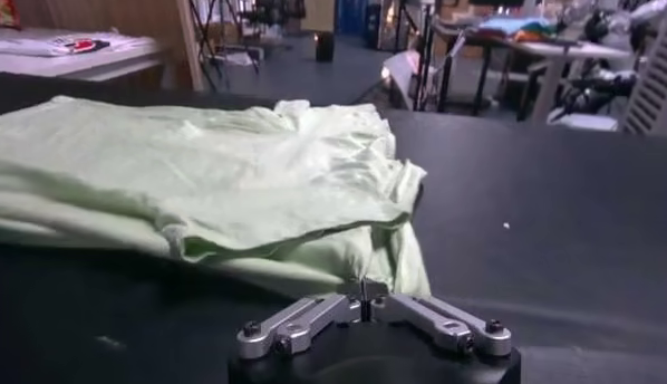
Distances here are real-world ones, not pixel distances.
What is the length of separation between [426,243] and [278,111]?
0.34 metres

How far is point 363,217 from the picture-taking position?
27.3 centimetres

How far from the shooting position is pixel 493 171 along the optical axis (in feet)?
1.40

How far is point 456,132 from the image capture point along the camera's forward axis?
0.54 meters

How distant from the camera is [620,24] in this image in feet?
6.45

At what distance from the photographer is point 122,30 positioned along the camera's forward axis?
1444 mm

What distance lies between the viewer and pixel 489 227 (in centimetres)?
32.2

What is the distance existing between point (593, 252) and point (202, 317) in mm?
303

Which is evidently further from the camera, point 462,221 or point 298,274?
point 462,221

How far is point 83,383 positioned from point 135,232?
10.1 centimetres

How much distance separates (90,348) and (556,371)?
0.26m

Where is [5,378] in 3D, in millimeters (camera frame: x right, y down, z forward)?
(-165, 94, 189)

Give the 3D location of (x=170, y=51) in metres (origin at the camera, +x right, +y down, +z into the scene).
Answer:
(-0.526, -0.451, 1.209)

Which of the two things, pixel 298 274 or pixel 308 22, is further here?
pixel 308 22

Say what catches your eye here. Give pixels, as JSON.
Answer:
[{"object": "shirt", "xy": [209, 169]}]

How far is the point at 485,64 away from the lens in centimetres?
301.0

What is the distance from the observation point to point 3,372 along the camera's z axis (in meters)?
0.19

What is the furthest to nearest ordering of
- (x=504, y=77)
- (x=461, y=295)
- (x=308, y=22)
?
(x=308, y=22) > (x=504, y=77) > (x=461, y=295)
